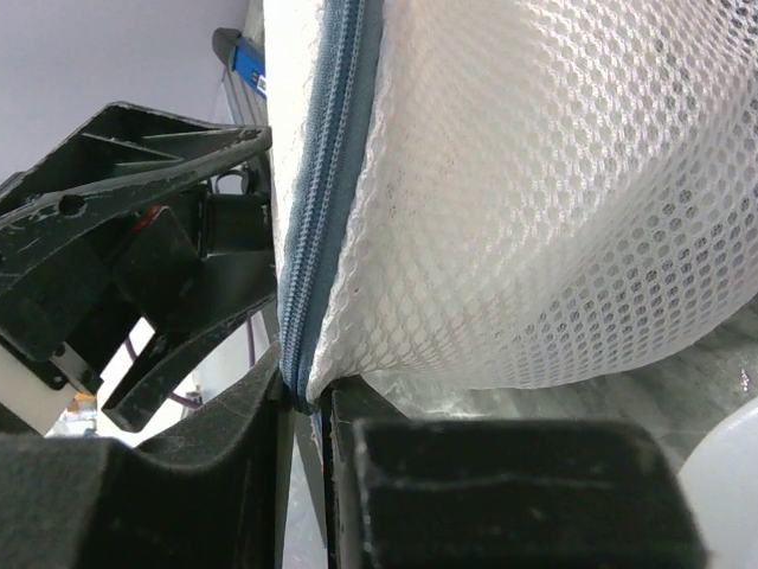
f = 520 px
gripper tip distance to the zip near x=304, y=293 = 61 millimeters
